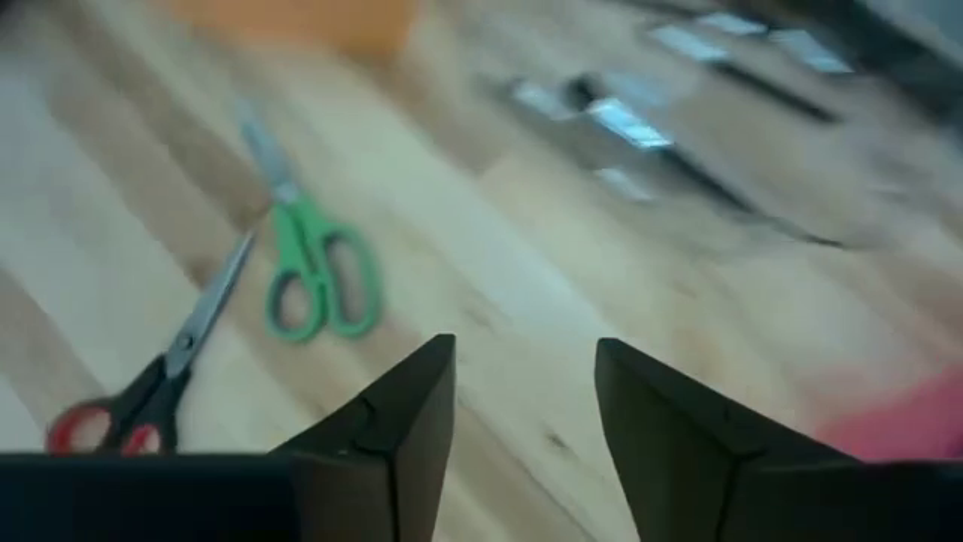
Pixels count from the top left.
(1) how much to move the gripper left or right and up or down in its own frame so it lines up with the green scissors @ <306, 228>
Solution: left: 127 mm and down: 29 mm
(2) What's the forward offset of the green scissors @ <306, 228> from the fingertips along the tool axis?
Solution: about 216 mm
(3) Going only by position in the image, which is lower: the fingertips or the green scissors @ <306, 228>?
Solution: the fingertips
